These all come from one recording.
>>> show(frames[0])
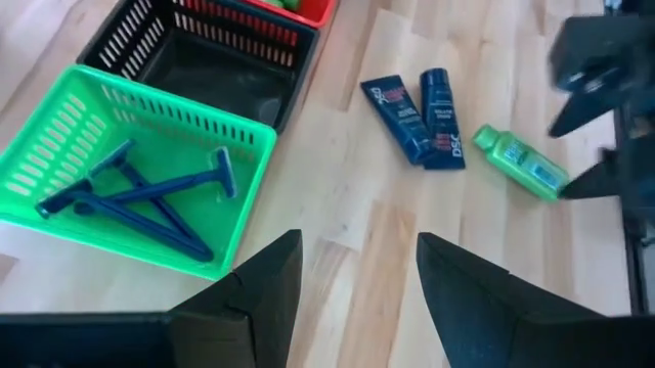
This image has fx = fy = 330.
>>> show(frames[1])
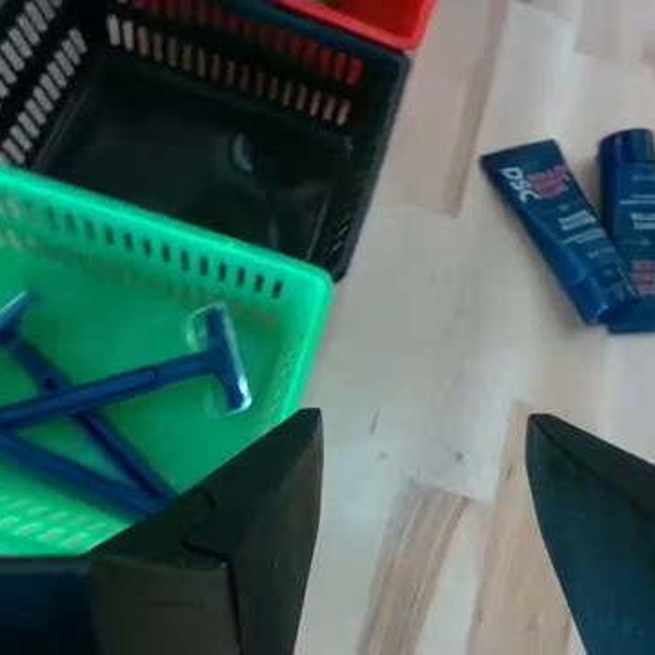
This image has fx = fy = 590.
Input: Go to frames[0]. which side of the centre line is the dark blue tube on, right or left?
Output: right
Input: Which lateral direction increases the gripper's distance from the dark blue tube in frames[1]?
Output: left
